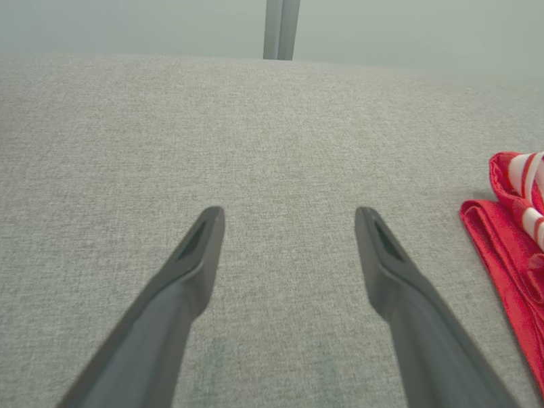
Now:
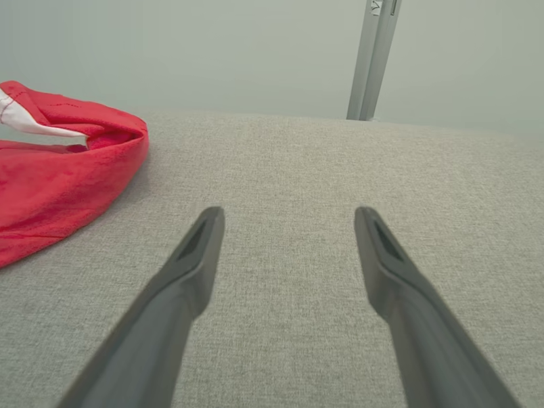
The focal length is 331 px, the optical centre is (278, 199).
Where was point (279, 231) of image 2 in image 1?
[137, 190]
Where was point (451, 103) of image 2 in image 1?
[370, 41]
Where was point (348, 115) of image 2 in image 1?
[265, 51]
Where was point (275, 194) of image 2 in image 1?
[140, 145]
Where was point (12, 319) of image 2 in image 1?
out of view
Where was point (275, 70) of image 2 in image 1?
[175, 5]
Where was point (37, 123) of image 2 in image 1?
out of view
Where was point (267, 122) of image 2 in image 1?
[148, 60]
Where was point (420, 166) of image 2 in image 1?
[321, 104]
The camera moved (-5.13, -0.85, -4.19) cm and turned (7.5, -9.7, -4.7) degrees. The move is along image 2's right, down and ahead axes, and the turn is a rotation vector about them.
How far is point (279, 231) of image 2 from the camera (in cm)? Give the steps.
In image 1: (137, 190)
Lens distortion: small
With the camera's turn undone = (137, 190) rotated by (-7.5, 9.7, 4.7) degrees = (198, 224)
Disparity in x = 198 - 279 = -81 px
Pixels from centre = 198 - 278 = -80 px
Depth = (focal length * move right - pixels from centre * move ahead) / disparity = (331 * (-5.13) - (-80) * (-4.19)) / (-81) = (-1698.03 - 335.2) / (-81) = -2033.23 / (-81) = 25.1 cm
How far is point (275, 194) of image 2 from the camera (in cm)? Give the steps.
In image 1: (140, 145)
Lens distortion: small
With the camera's turn undone = (140, 145) rotated by (-7.5, 9.7, 4.7) degrees = (206, 182)
Disparity in x = 206 - 275 = -69 px
Pixels from centre = 206 - 278 = -72 px
Depth = (focal length * move right - pixels from centre * move ahead) / disparity = (331 * (-5.13) - (-72) * (-4.19)) / (-69) = (-1698.03 - 301.68) / (-69) = -1999.71 / (-69) = 29.0 cm
